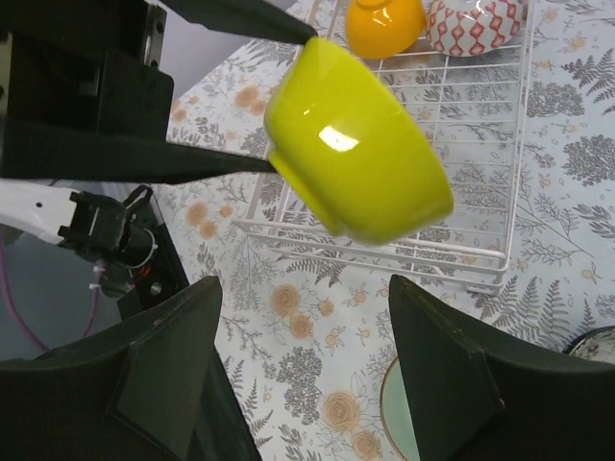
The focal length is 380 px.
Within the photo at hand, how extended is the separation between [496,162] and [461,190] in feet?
0.169

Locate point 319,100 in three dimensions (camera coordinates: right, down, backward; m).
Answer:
(0.005, -0.054, -0.151)

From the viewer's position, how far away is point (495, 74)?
0.482 m

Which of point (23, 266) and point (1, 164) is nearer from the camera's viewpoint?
point (1, 164)

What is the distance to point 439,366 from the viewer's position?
92 millimetres

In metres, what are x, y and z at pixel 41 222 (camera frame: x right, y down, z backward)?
(-0.313, -0.015, -0.440)

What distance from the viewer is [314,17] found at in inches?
25.36

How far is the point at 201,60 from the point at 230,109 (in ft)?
0.533

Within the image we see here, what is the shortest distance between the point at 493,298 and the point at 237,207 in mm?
360

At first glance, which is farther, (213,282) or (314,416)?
(314,416)

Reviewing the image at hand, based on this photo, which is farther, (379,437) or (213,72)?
(213,72)

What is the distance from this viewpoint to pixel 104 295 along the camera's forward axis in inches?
23.84

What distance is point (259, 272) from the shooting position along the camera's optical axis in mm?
511

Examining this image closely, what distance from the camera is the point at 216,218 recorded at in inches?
22.52

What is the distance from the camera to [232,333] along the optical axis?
1.621 ft

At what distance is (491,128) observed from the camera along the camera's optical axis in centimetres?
45.9
